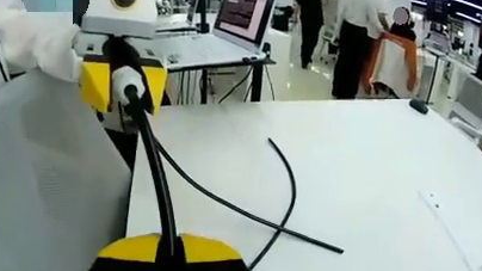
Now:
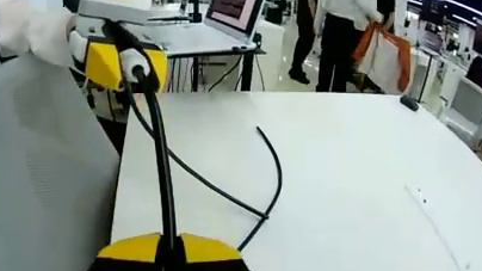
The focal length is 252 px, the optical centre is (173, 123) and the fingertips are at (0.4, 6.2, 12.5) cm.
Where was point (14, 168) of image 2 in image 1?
[24, 186]
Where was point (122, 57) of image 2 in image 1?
[114, 77]
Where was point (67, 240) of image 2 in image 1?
[79, 257]
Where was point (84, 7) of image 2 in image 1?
[85, 23]
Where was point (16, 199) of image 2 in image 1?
[26, 217]
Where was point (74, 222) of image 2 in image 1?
[86, 239]
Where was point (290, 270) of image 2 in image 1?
out of view
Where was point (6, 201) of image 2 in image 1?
[16, 218]
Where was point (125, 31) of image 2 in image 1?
[128, 46]
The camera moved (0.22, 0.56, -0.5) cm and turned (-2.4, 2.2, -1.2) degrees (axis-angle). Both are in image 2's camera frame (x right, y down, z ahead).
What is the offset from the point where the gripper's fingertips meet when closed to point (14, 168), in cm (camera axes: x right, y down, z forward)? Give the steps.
Match in image 1: (24, 186)
Lens distortion: too large to triangulate
Depth by eye ≈ 24.8 cm
Right of the camera ≈ -18.5 cm
Down from the camera ≈ 5.2 cm
Offset = (right, down, depth) − fingertips = (-18.5, 5.2, 24.8) − (0.4, 6.2, 12.5) = (-18.9, -1.0, 12.3) cm
Would closing now pinch that exact spot? no
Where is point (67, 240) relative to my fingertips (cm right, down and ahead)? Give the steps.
Match in image 1: (79, 257)
Lens distortion: too large to triangulate
Depth by eye ≈ 28.3 cm
Right of the camera ≈ -13.9 cm
Down from the camera ≈ 15.2 cm
Offset = (right, down, depth) − fingertips = (-13.9, 15.2, 28.3) − (0.4, 6.2, 12.5) = (-14.3, 9.0, 15.8) cm
Would closing now pinch that exact spot? no
